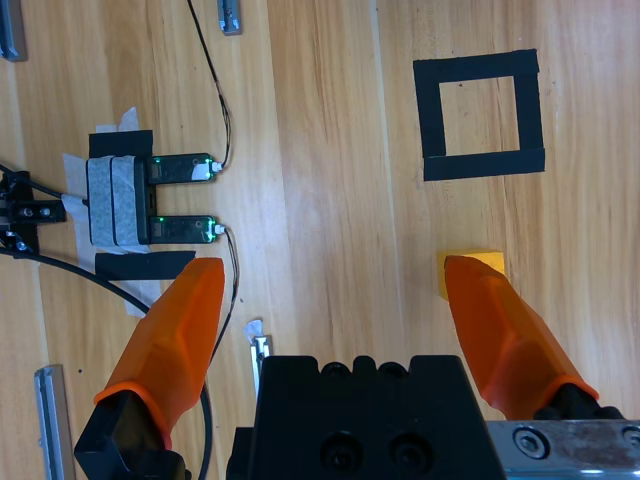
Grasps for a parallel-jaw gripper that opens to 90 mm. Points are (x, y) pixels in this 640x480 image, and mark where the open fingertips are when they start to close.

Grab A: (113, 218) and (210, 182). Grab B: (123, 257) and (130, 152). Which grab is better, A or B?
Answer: B

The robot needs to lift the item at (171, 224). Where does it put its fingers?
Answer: [[159, 147], [164, 253]]

